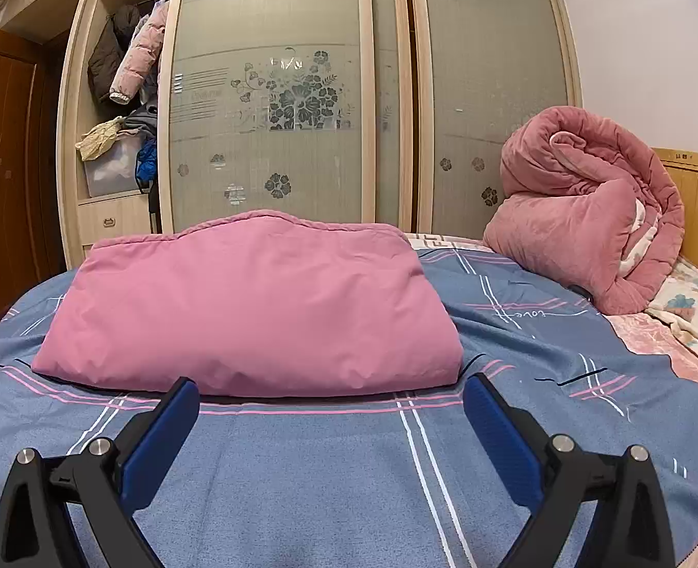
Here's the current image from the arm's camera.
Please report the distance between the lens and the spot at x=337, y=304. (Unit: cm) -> 34.7 centimeters
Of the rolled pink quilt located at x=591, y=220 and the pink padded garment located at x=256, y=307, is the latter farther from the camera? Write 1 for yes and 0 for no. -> 0
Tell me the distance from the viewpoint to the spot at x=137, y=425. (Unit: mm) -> 72 millimeters
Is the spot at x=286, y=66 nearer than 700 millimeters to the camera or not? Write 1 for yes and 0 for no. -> 0
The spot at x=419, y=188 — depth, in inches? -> 45.0 inches
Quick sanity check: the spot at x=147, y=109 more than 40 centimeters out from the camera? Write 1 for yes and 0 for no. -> 1
